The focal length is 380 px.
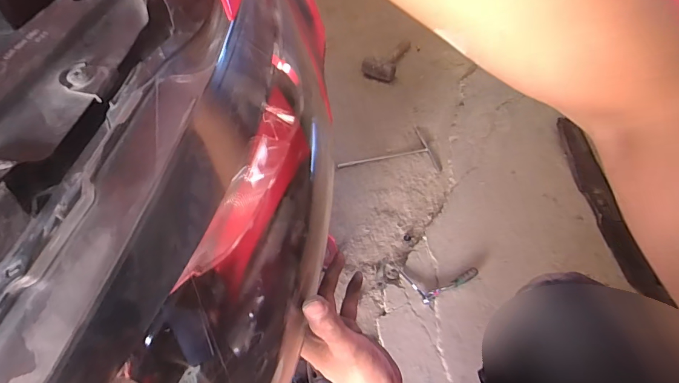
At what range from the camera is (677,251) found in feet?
0.61

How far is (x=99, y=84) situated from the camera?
0.726ft

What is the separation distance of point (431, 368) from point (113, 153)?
778mm

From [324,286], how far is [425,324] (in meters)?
0.55

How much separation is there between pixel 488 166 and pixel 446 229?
24.7 cm

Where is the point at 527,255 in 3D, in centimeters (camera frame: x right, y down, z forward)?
(46.0, 15.6, 94.1)

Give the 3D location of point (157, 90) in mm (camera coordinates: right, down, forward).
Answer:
(-109, -60, 229)

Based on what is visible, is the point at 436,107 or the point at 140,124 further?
the point at 436,107

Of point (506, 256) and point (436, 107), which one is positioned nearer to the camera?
point (506, 256)

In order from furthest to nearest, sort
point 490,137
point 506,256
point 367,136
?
point 367,136 → point 490,137 → point 506,256

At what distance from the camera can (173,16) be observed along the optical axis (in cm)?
26.0

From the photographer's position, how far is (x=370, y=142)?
1.28m

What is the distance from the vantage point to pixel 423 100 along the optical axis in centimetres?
136.1

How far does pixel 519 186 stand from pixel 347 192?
0.48 m

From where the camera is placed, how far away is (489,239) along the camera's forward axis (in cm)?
98.6

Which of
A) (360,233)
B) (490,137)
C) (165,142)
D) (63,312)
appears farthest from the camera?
(490,137)

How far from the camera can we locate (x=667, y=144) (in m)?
0.18

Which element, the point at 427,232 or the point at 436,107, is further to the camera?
the point at 436,107

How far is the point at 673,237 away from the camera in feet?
0.61

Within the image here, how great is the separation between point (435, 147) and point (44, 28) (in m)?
1.10

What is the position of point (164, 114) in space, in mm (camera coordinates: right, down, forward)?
(-100, -44, 220)

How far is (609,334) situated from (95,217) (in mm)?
461

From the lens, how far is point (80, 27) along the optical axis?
0.806 ft
